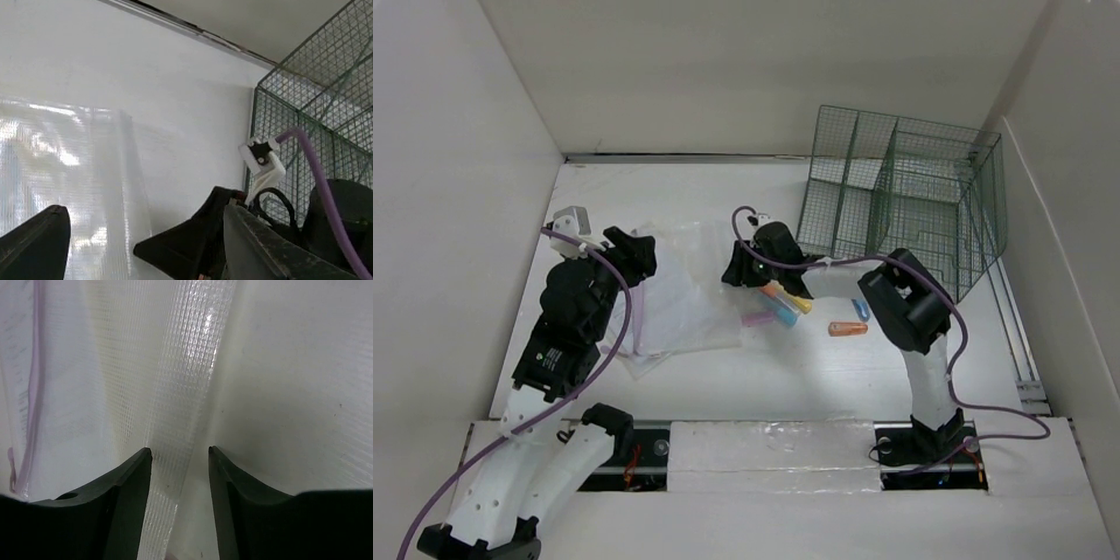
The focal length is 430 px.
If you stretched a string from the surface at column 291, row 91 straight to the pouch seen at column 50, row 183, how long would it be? The distance is about 0.487 m.
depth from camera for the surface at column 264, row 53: Estimated at 0.828 m.
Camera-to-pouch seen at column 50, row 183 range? It's roughly 0.456 m from the lens.
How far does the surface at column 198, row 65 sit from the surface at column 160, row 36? That's roughly 0.075 m.
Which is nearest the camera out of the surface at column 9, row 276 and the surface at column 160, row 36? Should be the surface at column 9, row 276.
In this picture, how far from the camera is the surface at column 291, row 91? 0.783 m.
